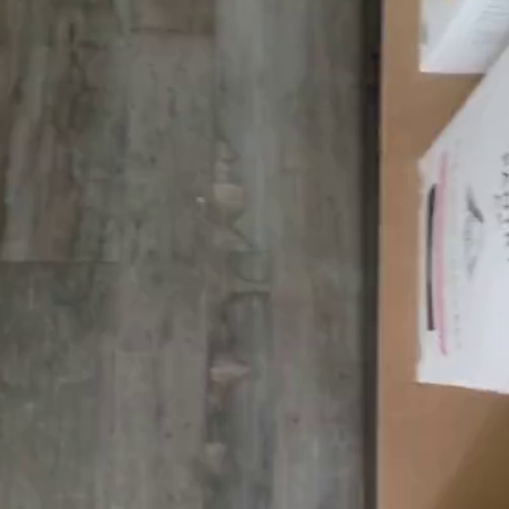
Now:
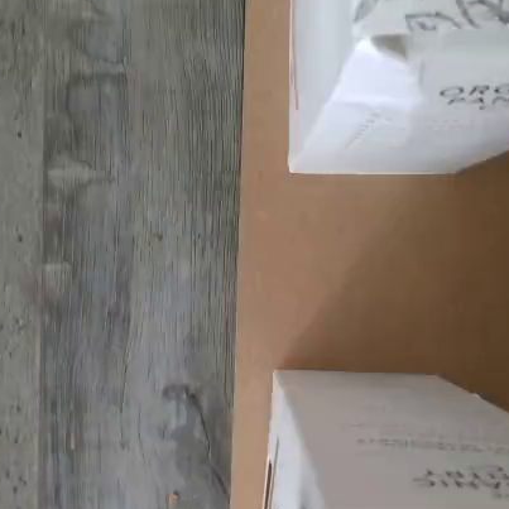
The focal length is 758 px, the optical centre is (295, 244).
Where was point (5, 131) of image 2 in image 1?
[178, 340]
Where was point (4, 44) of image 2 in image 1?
[178, 272]
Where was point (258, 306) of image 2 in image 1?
[396, 489]
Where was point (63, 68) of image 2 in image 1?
[222, 289]
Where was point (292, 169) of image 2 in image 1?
[418, 378]
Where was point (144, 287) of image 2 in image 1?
[284, 464]
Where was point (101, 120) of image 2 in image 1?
[251, 328]
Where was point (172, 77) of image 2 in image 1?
[305, 294]
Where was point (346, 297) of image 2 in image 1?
[464, 482]
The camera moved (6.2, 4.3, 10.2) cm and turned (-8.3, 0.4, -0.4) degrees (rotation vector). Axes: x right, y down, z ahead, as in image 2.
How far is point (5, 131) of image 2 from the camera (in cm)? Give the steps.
Match in image 1: (178, 340)
Lens distortion: small
With the camera's turn undone = (178, 340) rotated by (8.3, -0.4, 0.4) degrees = (173, 229)
Disparity in x = 173 - 5 = 168 px
Pixels from centre = 173 - 295 = -122 px
Depth = (focal length * move right - pixels from centre * move ahead) / disparity = (758 * 6.2 - (-122) * 10.2) / 168 = (4699.6 - (-1244.4)) / 168 = 5944 / 168 = 35.4 cm
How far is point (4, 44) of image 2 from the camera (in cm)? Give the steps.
Match in image 1: (178, 272)
Lens distortion: small
With the camera's turn undone = (178, 272) rotated by (8.3, -0.4, 0.4) degrees = (172, 161)
Disparity in x = 172 - 4 = 168 px
Pixels from centre = 172 - 295 = -123 px
Depth = (focal length * move right - pixels from centre * move ahead) / disparity = (758 * 6.2 - (-123) * 10.2) / 168 = (4699.6 - (-1254.6)) / 168 = 5954.2 / 168 = 35.4 cm
